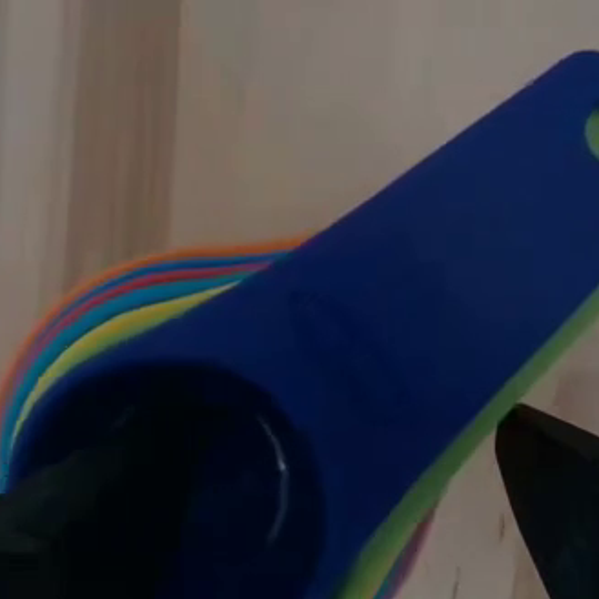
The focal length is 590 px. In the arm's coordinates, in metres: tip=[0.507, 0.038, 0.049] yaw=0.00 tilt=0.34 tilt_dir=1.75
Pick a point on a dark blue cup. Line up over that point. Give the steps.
Dark blue cup: pixel (446, 326)
Where the gripper would land: (358, 434)
Gap right in the image ≈ 0.013 m
Gap up in the image ≈ 0.020 m
Image right, in the arm's axes = (cos(yaw), sin(yaw)) = (cos(0.00), sin(0.00)) = (1.000, 0.000)
Image up, in the arm's axes = (-sin(yaw), cos(yaw)) = (0.000, 1.000)
Move = gap right × image right + gap up × image up = 0.013 × (1.000, 0.000) + 0.020 × (0.000, 1.000) = (0.013, 0.020) m
Goal = tip + move = (0.507, 0.038) + (0.013, 0.020) = (0.520, 0.058) m
Distance to move = √(0.013² + 0.020²) = 0.024 m
Lined up already (within 0.02 m)? 0.024 ≥ 0.02, so no
